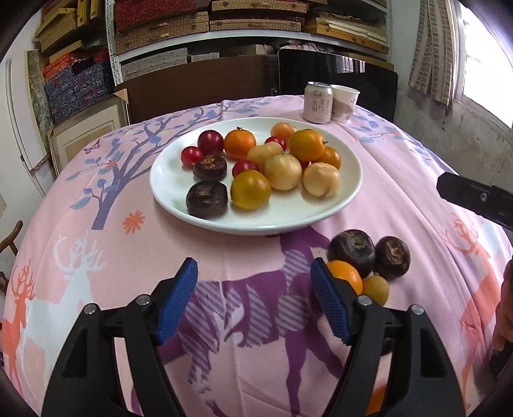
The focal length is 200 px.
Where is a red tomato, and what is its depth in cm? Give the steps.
Position in the image: (191, 154)
Opposite edges: (182, 163), (199, 147)
Span in pixels = √((199 − 182)² + (163 − 147)²) = 23 px
True span ≈ 3.0 cm
Distance = focal length × true span ÷ span in pixels = 200 × 3.0 ÷ 23 = 26.1 cm
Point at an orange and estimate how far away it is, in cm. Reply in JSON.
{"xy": [340, 269], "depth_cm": 12.1}
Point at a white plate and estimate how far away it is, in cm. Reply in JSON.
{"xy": [291, 210], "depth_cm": 19.4}
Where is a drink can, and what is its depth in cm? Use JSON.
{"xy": [316, 110], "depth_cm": 37.1}
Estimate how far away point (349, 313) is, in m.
0.067
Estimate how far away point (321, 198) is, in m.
0.202
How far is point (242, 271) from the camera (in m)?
0.157
